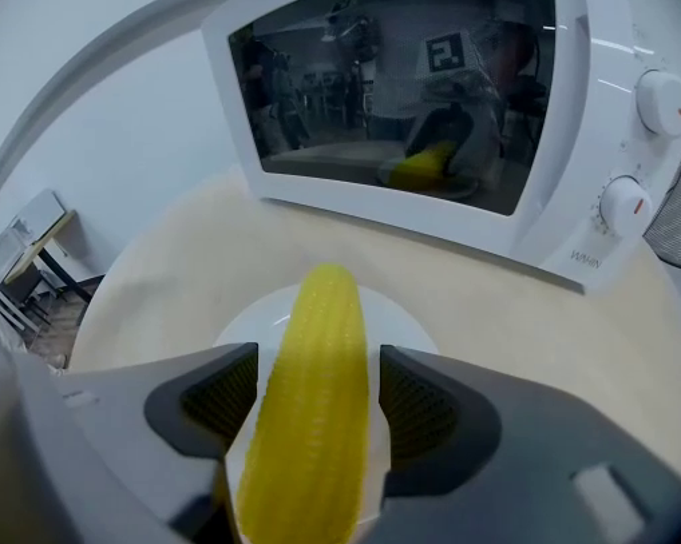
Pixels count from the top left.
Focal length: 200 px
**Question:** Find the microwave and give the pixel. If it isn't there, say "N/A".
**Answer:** (428, 90)

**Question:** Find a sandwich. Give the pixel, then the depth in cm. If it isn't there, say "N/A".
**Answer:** N/A

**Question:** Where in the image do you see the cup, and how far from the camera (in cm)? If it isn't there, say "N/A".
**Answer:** N/A

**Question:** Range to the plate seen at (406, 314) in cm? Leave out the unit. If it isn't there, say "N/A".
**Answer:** 14.2

